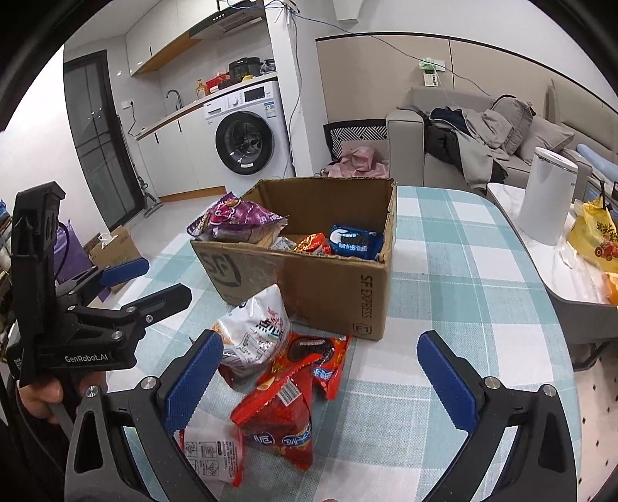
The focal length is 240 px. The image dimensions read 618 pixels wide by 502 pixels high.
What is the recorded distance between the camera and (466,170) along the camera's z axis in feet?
3.29

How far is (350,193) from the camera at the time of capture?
31.2 centimetres

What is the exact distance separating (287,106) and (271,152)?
37.4 cm

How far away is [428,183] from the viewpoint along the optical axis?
122.0cm

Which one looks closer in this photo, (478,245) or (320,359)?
(320,359)

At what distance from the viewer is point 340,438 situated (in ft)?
0.55

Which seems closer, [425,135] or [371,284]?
[371,284]

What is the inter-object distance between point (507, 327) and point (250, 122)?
1.83m

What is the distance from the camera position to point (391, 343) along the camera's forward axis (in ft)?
0.77

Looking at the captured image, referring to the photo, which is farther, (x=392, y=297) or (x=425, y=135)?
(x=425, y=135)

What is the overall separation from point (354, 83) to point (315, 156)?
2.624 feet

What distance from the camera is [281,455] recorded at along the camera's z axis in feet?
0.49

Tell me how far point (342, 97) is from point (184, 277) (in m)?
2.06

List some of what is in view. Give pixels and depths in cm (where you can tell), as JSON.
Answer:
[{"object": "red cookie pack", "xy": [328, 356], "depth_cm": 20.7}, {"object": "purple bag", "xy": [240, 220], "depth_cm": 24.4}, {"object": "white noodle snack bag", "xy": [257, 332], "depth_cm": 18.4}, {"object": "white bin", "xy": [549, 193]}, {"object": "blue cookie pack", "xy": [355, 241], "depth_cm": 31.3}, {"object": "cardboard box", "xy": [328, 286], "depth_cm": 20.3}]

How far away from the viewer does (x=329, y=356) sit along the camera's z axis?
0.21 m

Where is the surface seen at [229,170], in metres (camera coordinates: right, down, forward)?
(-0.810, -0.868, 1.880)

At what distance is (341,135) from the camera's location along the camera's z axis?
181.7 cm

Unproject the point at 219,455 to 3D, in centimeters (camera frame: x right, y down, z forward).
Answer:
(-8.5, 16.0, 14.1)
